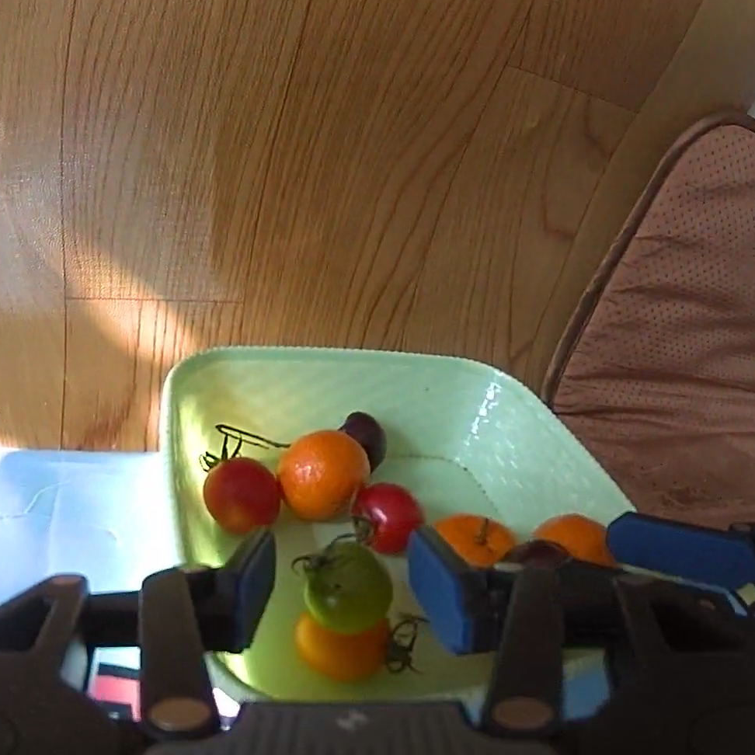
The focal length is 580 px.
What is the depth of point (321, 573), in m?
0.15
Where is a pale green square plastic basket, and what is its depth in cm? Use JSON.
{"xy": [473, 442], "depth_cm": 29.4}
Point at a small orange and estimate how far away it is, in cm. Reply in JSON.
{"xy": [321, 470], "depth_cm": 22.4}
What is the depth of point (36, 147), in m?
0.20
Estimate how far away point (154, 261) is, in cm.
25.4
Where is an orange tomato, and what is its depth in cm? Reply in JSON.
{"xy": [339, 655], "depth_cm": 16.9}
